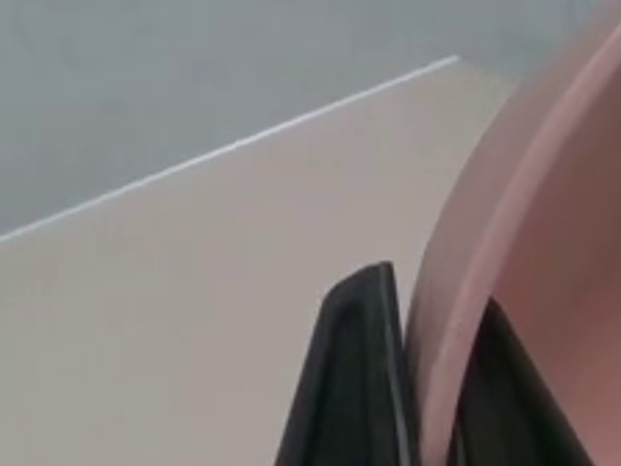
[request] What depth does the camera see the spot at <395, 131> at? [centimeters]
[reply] 78.4 cm
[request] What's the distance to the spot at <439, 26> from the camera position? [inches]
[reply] 34.2 in
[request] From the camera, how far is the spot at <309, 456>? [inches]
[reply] 3.4 in
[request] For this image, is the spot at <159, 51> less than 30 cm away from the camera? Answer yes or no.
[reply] no
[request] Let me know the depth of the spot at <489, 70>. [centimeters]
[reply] 87.5 cm
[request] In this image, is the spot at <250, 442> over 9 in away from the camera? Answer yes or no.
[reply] yes
